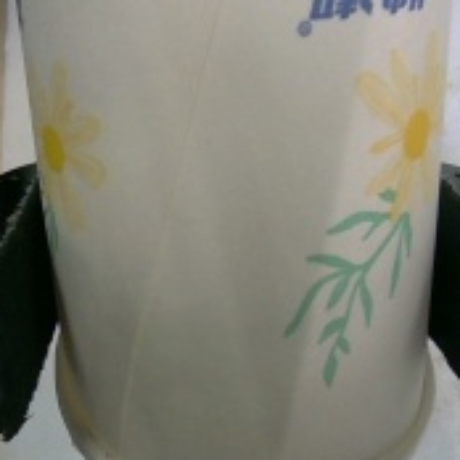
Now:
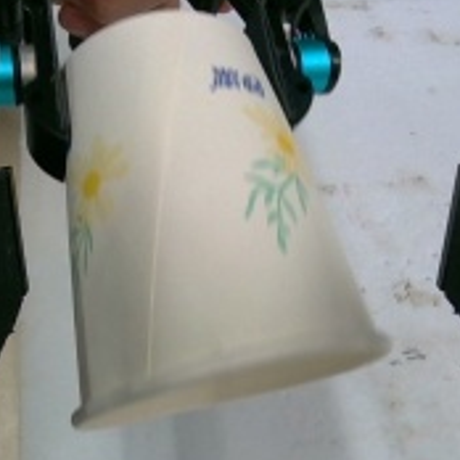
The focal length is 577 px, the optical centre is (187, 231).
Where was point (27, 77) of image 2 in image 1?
moved
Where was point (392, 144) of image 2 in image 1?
[455, 35]
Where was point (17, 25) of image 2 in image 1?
moved
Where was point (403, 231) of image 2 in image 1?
out of view
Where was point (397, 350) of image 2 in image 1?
hidden
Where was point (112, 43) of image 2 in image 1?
out of view
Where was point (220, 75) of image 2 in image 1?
moved
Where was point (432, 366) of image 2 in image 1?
out of view
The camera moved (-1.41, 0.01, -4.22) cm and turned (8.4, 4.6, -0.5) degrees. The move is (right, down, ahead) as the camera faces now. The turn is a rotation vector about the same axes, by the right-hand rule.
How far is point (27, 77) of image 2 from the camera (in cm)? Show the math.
Same point in image 1: it moved, so can't triangulate
Depth ≈ 13.0 cm
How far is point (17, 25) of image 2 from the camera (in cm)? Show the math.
Same point in image 1: it moved, so can't triangulate
Depth ≈ 13.6 cm
